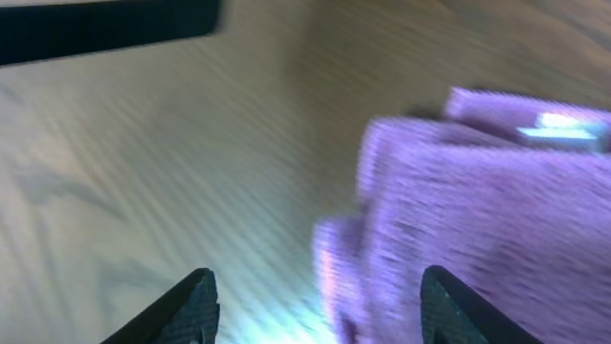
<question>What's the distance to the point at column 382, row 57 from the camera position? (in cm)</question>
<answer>18.0</answer>
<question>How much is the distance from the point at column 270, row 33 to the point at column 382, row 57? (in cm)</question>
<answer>6.5</answer>
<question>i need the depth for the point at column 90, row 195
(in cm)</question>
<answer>24.3</answer>
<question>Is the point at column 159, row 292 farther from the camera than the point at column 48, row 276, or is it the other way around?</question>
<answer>point at column 48, row 276</answer>
